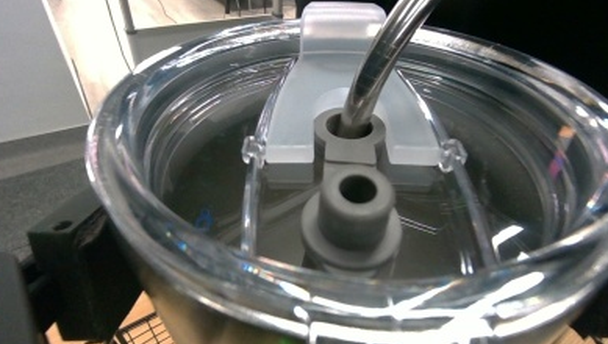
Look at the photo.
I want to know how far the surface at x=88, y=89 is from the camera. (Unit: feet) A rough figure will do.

6 feet

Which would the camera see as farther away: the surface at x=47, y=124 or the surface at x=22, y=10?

the surface at x=47, y=124

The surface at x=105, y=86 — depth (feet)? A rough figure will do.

6 feet

